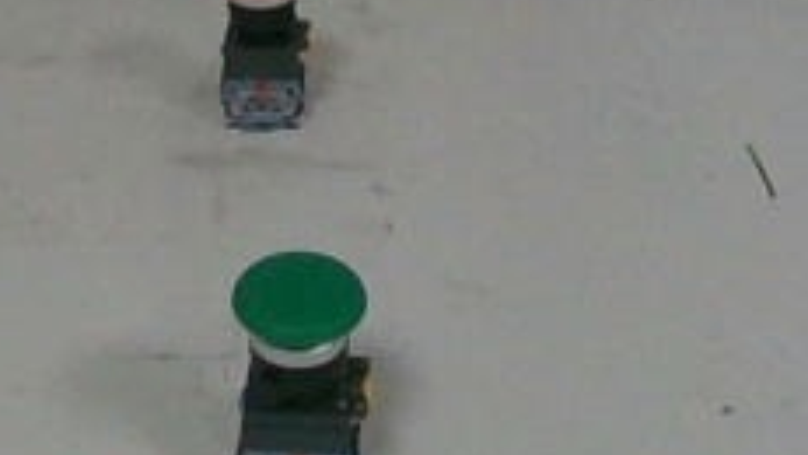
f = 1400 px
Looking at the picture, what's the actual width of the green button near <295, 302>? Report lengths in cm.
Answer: Maybe 3.7 cm.
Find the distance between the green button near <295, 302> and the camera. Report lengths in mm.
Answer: Maybe 391 mm.
